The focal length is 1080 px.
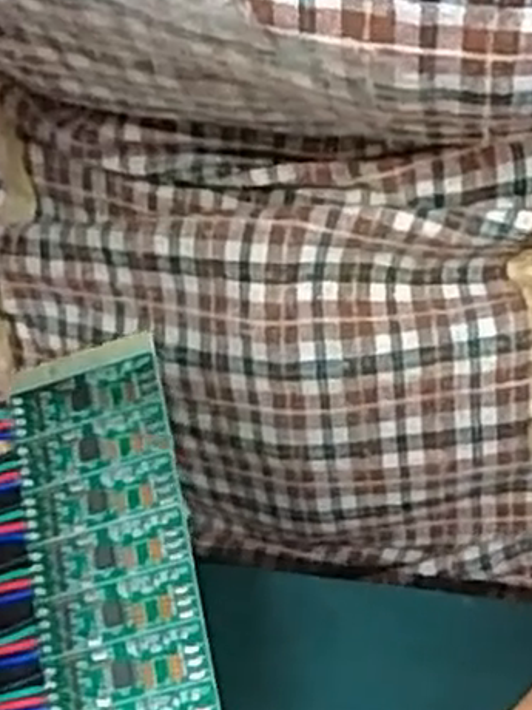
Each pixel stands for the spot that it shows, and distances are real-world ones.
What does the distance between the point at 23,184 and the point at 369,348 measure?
9.9 cm

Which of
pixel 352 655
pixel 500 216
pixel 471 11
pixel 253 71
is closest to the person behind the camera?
pixel 471 11

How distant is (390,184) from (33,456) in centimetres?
9.6

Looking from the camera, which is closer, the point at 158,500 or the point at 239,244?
the point at 158,500

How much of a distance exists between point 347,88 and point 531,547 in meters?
0.123

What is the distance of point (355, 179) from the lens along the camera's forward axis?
0.243 metres

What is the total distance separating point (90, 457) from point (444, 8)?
4.34 inches

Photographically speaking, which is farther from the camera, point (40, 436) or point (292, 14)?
point (40, 436)

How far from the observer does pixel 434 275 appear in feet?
0.845

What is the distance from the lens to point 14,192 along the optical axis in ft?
0.938

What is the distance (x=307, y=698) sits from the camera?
0.676ft

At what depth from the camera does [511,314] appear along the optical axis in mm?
249

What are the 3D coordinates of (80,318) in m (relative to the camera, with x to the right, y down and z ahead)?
(-0.046, -0.008, 0.276)

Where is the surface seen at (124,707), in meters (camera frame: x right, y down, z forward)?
(-0.026, 0.064, 0.193)

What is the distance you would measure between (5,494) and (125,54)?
8.7 centimetres

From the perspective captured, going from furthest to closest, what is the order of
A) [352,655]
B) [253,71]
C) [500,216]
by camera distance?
1. [500,216]
2. [352,655]
3. [253,71]

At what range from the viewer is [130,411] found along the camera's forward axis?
0.225 metres

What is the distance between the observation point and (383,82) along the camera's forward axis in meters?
0.174

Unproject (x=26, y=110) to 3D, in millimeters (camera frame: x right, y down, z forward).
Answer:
(-55, -55, 268)

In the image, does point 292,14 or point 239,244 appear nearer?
point 292,14

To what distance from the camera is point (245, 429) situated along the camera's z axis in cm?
26.6

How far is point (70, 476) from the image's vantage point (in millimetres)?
220

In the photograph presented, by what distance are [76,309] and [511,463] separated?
0.114m
